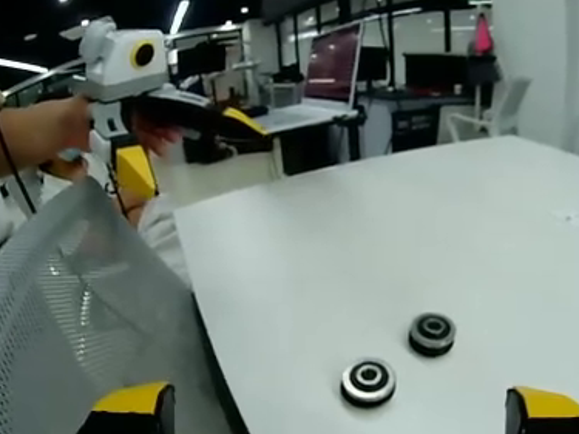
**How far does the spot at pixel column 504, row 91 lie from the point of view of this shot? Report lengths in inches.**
62.6 inches

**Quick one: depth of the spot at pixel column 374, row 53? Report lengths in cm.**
236.3 centimeters

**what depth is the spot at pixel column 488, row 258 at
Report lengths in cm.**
36.9 centimeters

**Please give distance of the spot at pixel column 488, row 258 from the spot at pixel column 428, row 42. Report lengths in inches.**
139.1 inches

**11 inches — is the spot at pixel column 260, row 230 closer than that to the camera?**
no

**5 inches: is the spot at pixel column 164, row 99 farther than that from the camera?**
yes

